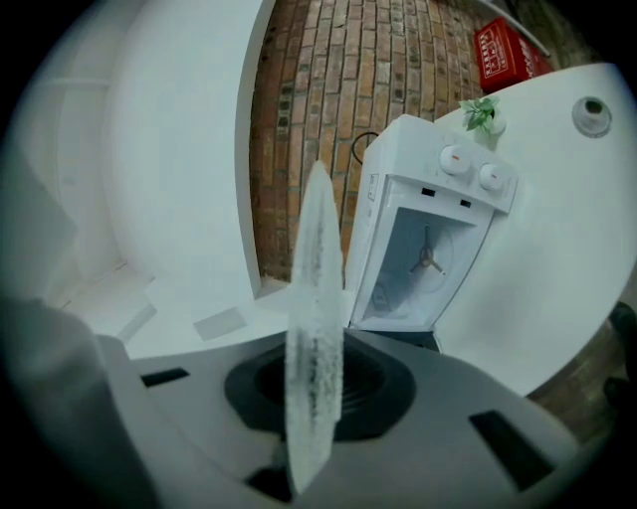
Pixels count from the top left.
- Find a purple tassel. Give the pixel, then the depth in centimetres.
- Not in view
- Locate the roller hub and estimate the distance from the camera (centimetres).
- column 427, row 261, 37.4 cm
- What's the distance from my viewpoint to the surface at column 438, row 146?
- 13.6 cm
